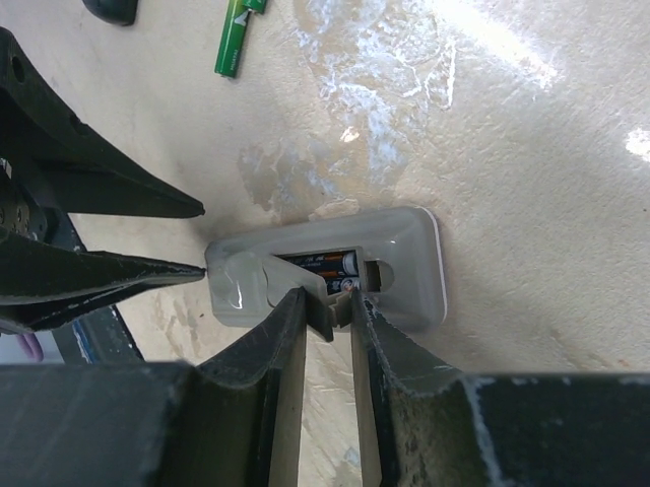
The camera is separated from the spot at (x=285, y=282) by 16.7 centimetres.
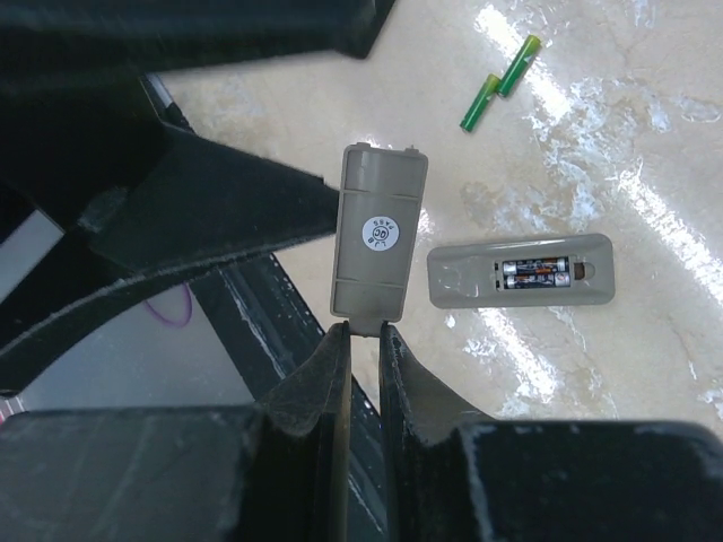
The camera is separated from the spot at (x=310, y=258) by 42.1 centimetres.
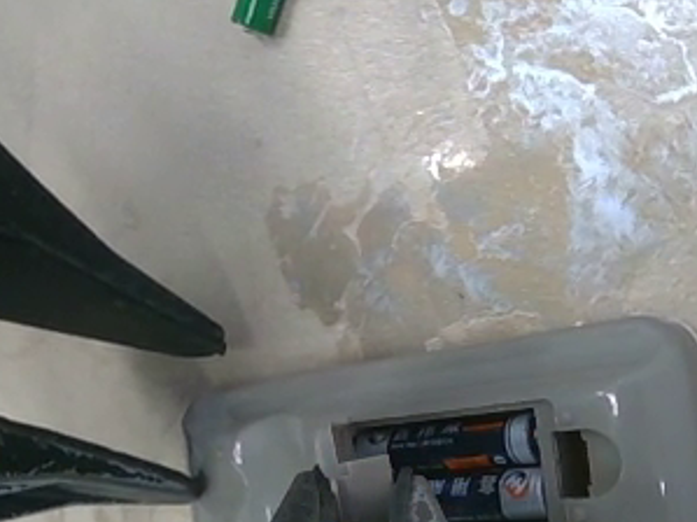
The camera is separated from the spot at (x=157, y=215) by 26.6 centimetres.
